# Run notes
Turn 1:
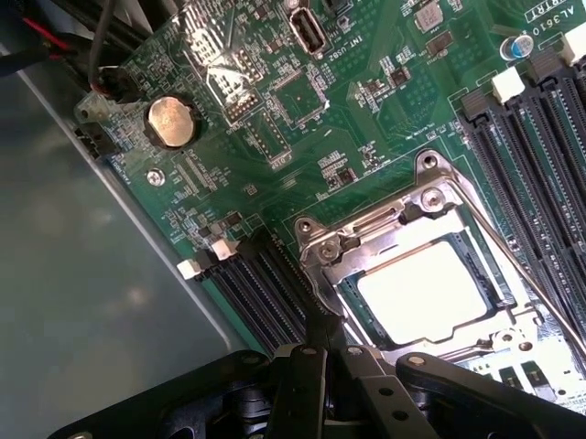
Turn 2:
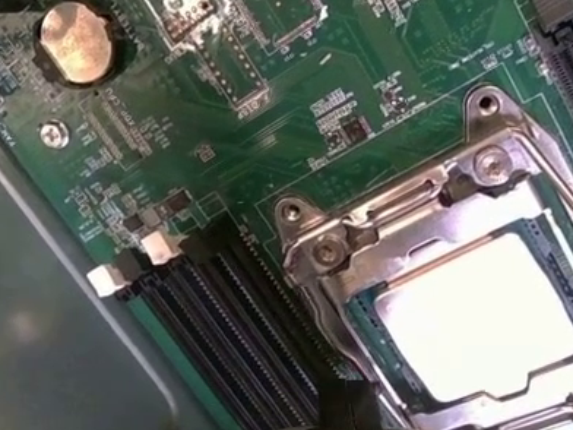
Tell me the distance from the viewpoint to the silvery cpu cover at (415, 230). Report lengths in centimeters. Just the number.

14.2

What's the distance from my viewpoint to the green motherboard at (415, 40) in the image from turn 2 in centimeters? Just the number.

13.3

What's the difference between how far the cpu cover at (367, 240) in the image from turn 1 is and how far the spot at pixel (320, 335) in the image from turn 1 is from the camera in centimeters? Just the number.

2.1

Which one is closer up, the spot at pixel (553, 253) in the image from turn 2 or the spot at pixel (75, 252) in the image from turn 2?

spot at pixel (553, 253) in the image from turn 2

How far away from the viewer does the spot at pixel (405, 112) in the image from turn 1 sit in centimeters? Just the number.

13.0

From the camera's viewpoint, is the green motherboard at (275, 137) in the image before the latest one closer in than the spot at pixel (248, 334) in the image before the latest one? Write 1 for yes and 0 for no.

1

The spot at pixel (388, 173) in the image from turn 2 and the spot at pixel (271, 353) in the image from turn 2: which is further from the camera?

spot at pixel (271, 353) in the image from turn 2

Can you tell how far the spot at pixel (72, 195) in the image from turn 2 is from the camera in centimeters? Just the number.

16.8

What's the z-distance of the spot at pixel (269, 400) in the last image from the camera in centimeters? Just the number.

17.5

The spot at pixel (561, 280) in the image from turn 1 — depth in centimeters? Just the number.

13.9

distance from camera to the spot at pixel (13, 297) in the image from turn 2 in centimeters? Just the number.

14.9

